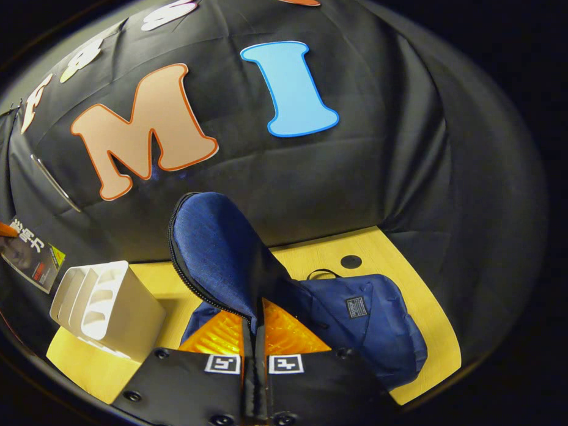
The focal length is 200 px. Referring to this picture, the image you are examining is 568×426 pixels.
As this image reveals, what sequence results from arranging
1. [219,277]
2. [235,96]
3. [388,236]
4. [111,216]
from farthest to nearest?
[388,236], [111,216], [235,96], [219,277]

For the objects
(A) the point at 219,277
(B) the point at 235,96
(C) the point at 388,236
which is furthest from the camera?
(C) the point at 388,236

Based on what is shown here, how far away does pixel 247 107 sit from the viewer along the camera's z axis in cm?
34.4

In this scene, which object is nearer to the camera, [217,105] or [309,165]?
[217,105]

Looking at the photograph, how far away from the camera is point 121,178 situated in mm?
361

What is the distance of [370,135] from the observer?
41.6cm

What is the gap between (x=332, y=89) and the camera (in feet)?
1.14

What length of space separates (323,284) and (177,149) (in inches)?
17.45

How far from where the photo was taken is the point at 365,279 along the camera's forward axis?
34.1 centimetres

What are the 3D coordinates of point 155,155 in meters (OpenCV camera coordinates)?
(-0.286, -0.154, 0.355)

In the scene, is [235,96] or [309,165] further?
[309,165]

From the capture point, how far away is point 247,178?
1.412 ft

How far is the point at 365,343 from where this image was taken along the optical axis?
218 millimetres

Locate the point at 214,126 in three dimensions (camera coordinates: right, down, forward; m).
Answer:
(-0.139, -0.208, 0.352)

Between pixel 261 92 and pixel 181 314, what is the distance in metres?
0.61

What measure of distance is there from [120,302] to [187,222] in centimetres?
33.2

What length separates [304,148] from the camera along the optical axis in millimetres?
412

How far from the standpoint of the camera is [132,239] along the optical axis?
47.7 centimetres

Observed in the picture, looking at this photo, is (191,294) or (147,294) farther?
(191,294)

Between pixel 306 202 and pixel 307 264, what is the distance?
0.18 m

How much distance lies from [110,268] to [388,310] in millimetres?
571

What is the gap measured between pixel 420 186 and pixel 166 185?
2.396ft

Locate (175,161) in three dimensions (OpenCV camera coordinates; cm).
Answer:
(-24.0, -13.5, 37.5)
